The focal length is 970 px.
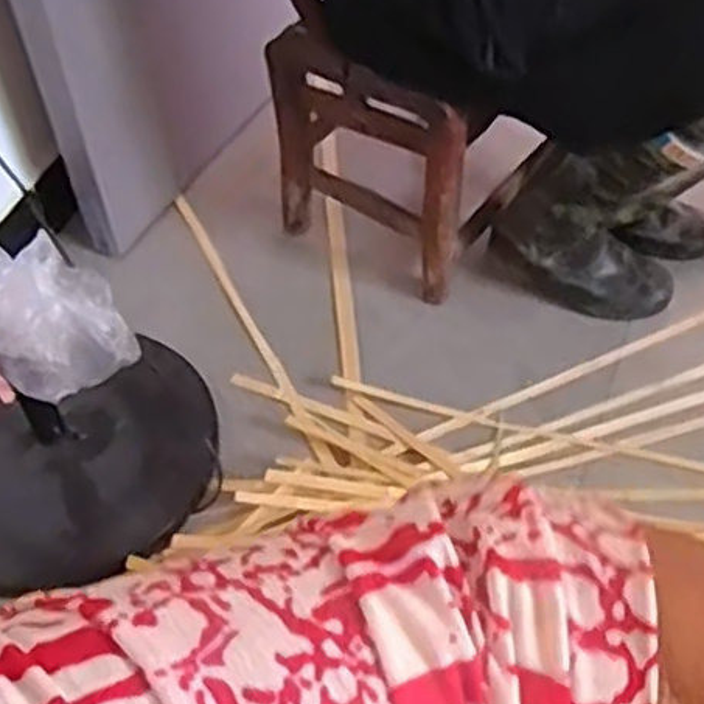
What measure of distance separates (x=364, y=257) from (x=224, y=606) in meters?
1.13

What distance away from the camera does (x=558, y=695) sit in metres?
0.21

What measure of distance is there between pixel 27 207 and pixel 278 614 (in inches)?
47.95

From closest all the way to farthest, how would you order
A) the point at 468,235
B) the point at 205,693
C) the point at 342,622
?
the point at 205,693, the point at 342,622, the point at 468,235

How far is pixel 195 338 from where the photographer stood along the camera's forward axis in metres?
1.41

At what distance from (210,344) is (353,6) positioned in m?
0.54

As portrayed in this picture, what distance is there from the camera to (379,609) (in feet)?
0.69

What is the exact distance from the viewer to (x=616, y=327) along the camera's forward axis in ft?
4.01

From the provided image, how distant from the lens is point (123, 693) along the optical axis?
0.18 metres

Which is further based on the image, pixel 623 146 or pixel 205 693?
pixel 623 146

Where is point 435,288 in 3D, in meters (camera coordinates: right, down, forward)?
(0.107, -0.081, 1.253)

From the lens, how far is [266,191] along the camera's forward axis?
1.39 metres

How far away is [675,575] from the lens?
22.0 cm

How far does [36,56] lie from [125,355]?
433 millimetres

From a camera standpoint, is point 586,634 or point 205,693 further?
point 586,634

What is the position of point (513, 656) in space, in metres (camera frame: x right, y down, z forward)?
(0.035, 0.066, 0.209)

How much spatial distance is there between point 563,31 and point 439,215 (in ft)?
0.87

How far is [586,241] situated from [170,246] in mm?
575

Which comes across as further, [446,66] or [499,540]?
[446,66]

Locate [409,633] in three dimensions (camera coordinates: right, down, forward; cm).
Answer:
(1.2, 6.1, 20.7)

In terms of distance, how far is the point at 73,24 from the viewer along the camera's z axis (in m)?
1.18

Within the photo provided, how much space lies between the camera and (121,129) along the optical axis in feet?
4.28

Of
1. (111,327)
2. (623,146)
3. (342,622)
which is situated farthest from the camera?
(623,146)
